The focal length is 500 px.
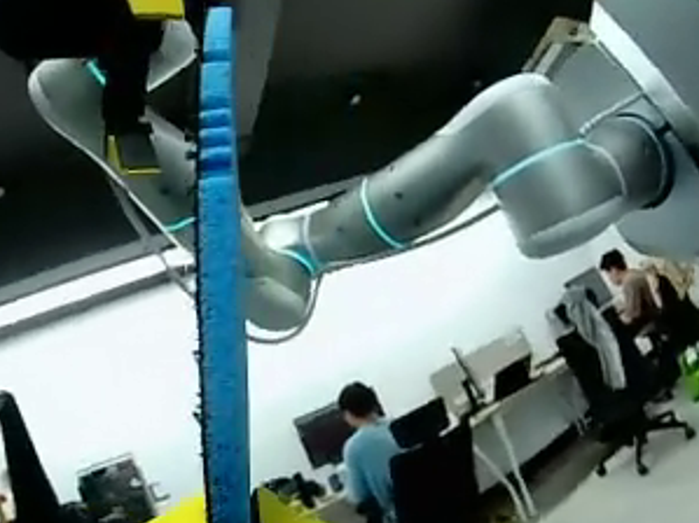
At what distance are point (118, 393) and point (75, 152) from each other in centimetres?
160.7

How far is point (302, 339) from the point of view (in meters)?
3.42

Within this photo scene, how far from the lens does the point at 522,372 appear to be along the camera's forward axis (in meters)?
3.28

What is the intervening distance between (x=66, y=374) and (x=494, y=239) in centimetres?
369.8

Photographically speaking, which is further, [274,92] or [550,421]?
[550,421]

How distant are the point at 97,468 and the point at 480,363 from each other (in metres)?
2.79

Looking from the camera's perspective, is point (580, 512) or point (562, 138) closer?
point (562, 138)

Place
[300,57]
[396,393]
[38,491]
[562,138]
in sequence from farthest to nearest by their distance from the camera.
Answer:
1. [396,393]
2. [300,57]
3. [38,491]
4. [562,138]

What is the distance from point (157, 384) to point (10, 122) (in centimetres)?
190.2

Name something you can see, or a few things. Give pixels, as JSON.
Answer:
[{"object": "insole", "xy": [220, 248]}]

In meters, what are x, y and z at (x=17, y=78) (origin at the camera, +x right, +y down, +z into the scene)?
(-1.670, -1.028, 2.040)

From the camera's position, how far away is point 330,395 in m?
3.29

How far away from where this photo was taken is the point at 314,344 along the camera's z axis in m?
3.43

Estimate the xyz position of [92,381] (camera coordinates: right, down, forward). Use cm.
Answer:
(-164.5, 77.7, 281.2)

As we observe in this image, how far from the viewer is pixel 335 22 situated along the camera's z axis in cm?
304.0

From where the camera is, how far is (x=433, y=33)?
3.60 m

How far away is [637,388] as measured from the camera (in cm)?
244.7

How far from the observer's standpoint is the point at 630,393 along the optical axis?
2.44 meters
